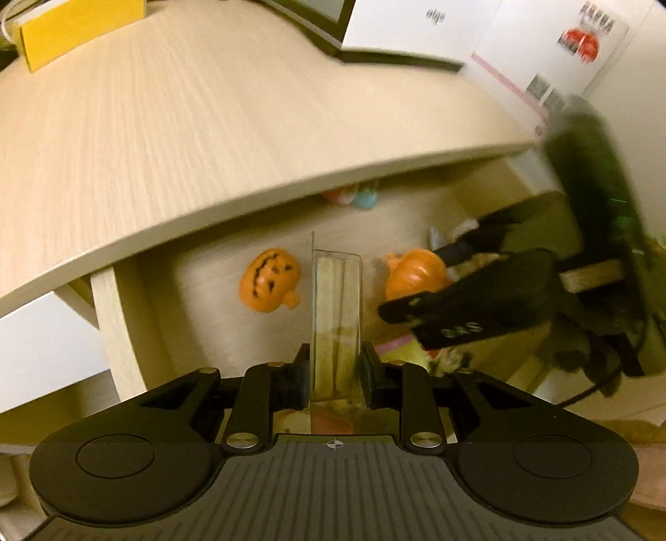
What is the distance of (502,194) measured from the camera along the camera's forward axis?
32.3cm

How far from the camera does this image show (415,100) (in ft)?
0.874

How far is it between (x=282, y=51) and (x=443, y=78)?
19.8 centimetres

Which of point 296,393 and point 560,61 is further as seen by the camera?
point 560,61

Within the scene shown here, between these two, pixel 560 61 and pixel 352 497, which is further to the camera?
pixel 560 61

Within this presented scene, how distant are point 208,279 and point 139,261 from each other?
0.070 m

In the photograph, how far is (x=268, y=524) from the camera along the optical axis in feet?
0.125

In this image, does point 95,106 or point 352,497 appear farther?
point 95,106

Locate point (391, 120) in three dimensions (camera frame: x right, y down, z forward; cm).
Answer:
(4.8, -13.4, 23.7)

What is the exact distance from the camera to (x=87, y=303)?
0.539ft

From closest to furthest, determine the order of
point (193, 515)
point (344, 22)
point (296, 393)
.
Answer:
1. point (193, 515)
2. point (296, 393)
3. point (344, 22)

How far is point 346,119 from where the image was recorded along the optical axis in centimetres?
22.3

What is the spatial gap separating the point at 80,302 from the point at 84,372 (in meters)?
0.139

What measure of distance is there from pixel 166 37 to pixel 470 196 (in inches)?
17.10

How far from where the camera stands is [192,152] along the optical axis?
0.177 m

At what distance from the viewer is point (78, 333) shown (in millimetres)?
189

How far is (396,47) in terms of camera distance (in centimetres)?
26.1

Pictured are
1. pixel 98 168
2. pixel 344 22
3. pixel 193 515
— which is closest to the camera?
pixel 193 515

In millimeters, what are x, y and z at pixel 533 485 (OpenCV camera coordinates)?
(38, 39, 40)

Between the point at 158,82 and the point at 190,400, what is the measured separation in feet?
0.903

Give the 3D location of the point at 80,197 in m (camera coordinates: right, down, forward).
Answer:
(-0.163, -0.052, 0.145)

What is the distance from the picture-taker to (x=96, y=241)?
138 mm

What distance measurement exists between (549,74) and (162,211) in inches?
14.46
